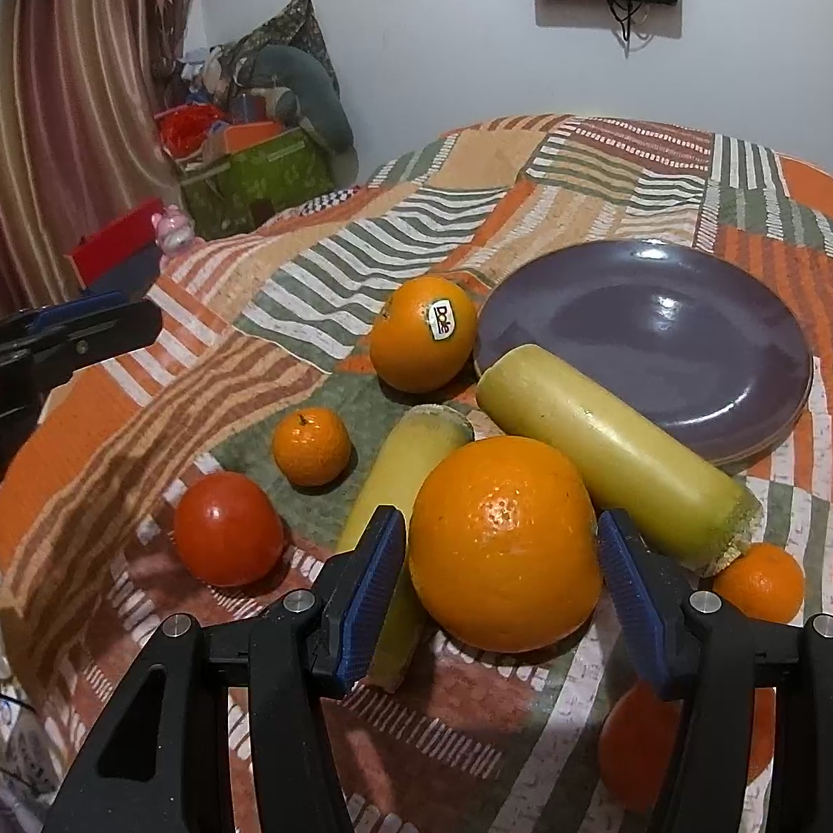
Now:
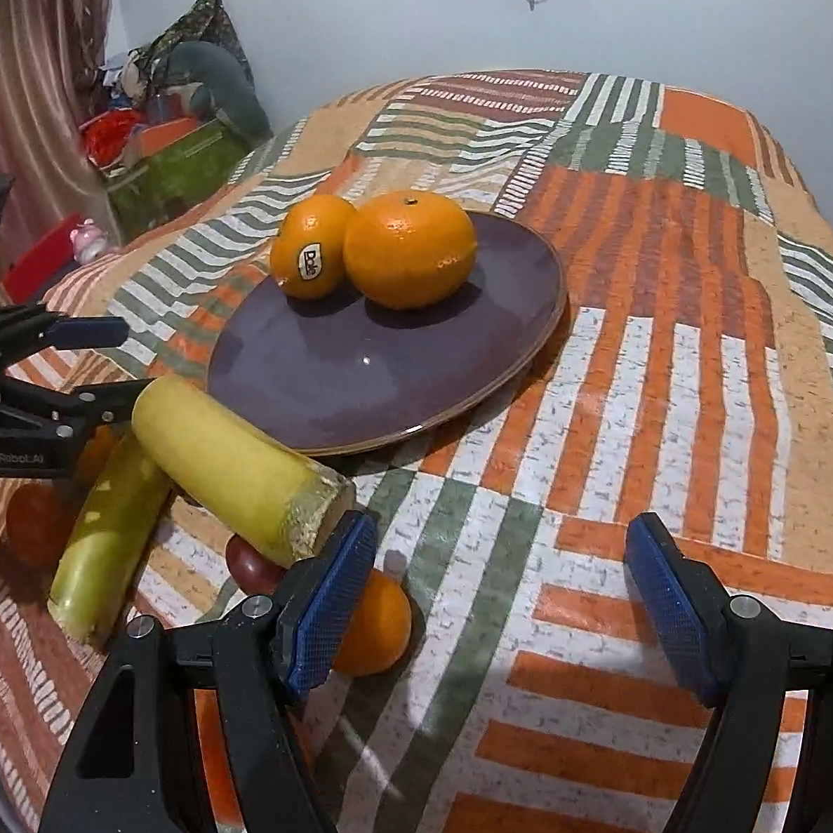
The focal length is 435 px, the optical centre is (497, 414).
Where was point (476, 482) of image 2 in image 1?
[792, 483]
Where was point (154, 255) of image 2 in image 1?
[316, 242]
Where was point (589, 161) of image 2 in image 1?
[752, 224]
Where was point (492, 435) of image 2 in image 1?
[790, 449]
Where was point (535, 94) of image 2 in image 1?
[676, 149]
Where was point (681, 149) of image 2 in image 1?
[814, 220]
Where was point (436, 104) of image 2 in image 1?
[594, 145]
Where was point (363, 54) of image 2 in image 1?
[458, 81]
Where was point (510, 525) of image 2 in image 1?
[815, 515]
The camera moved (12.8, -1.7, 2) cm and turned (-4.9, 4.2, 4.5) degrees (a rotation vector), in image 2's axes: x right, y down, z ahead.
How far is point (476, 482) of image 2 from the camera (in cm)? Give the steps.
Same point in image 1: (792, 483)
Lens distortion: too large to triangulate
Estimated depth ≈ 15.1 cm
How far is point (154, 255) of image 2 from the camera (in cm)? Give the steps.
Same point in image 1: (316, 242)
Lens distortion: too large to triangulate
Estimated depth ≈ 30.0 cm
